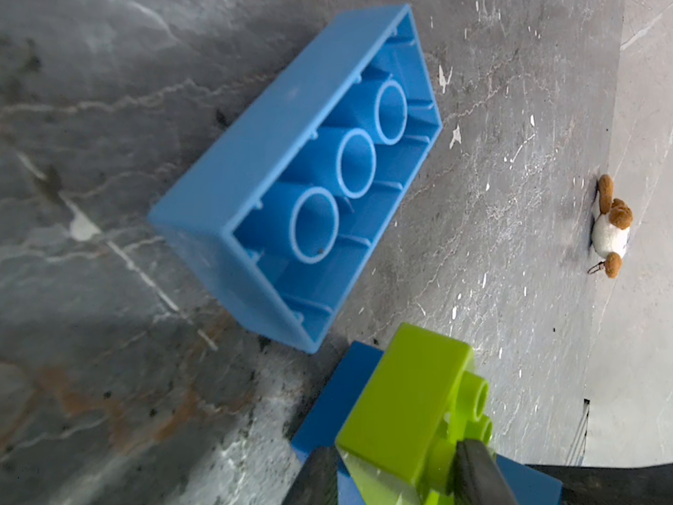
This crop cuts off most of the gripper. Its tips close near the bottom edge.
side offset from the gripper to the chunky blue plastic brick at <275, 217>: 1.9 cm to the left
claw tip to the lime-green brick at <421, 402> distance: 1.6 cm
